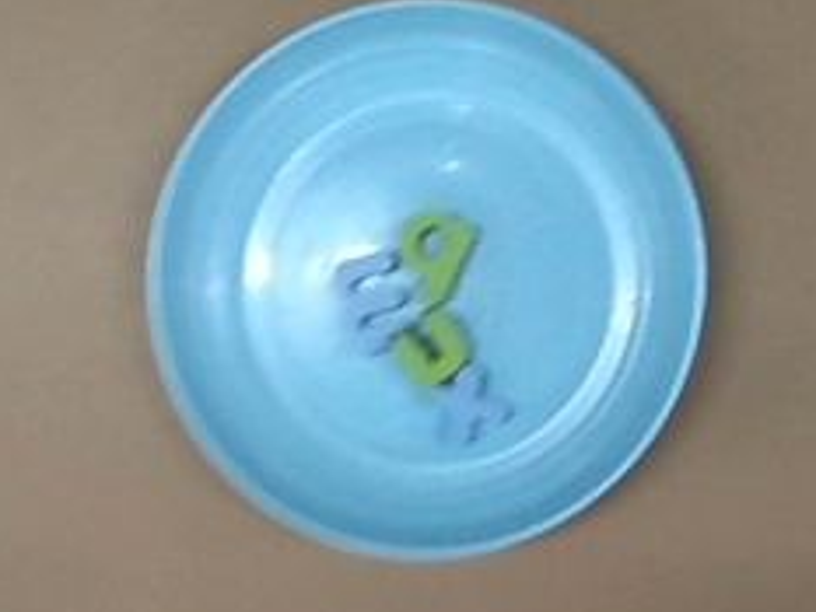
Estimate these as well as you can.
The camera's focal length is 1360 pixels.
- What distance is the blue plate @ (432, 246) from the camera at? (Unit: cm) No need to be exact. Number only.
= 50
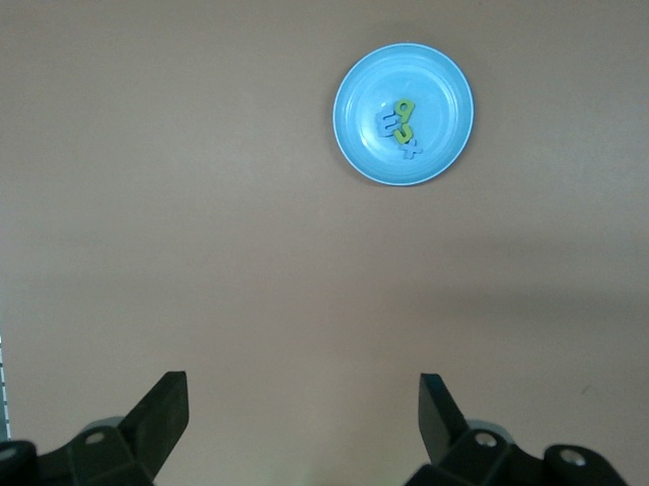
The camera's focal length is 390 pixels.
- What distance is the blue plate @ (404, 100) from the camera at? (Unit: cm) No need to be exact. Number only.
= 58
